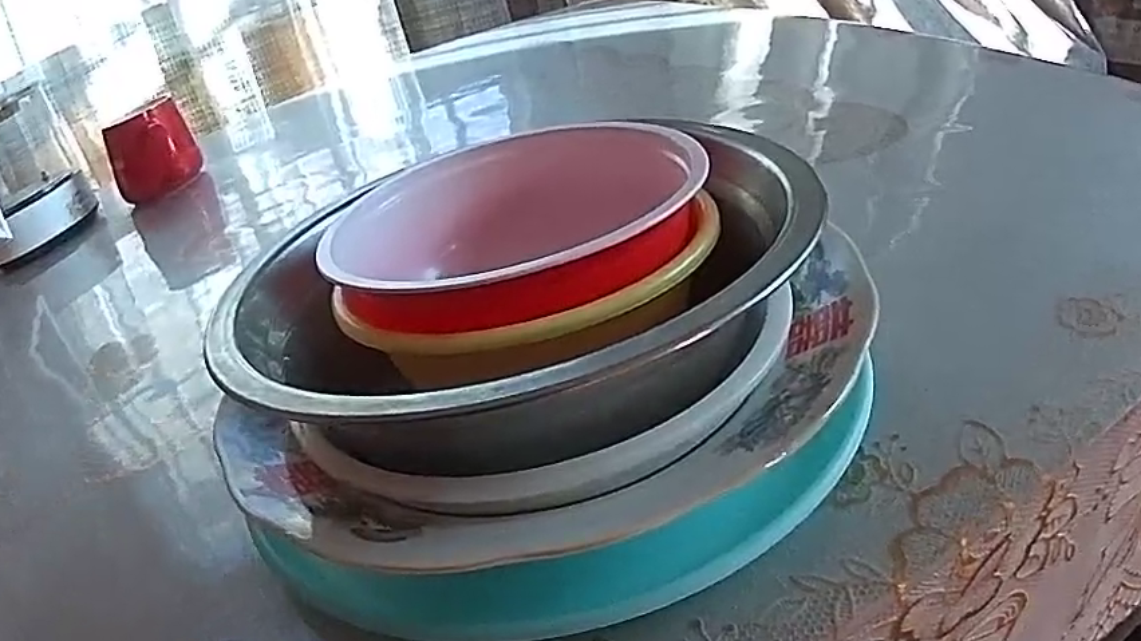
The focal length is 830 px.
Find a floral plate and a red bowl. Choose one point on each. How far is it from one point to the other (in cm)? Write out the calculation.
Floral plate: pixel (275, 485), depth ≈ 20.7 cm
Red bowl: pixel (565, 285), depth ≈ 19.0 cm
Difference across the image ≈ 9.1 cm
Depth difference = 20.7 − 19.0 = 1.7 cm
Total distance = √(difference across the image² + depth difference²) = √(9.1² + 1.7²) = 9.3 cm
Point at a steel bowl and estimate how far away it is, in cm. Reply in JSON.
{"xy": [565, 412], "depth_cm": 17.9}
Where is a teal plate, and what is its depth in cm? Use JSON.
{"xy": [573, 593], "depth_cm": 17.6}
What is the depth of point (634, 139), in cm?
24.8
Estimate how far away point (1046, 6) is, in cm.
125.6
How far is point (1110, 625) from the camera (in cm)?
31.5
